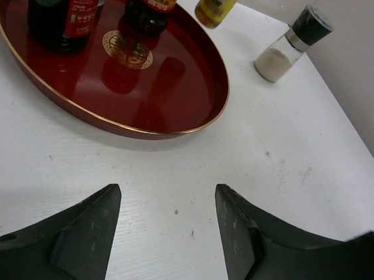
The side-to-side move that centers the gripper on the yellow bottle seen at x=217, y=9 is 6 cm to the right.
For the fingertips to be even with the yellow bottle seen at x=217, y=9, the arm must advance 30 cm.
